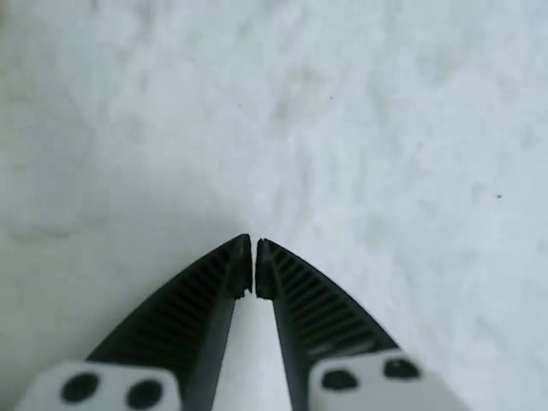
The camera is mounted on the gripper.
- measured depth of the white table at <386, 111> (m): 0.147
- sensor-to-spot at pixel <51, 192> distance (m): 0.136
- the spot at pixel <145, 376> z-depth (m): 0.077
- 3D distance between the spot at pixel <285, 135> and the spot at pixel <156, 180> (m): 0.050
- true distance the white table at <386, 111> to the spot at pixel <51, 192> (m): 0.124
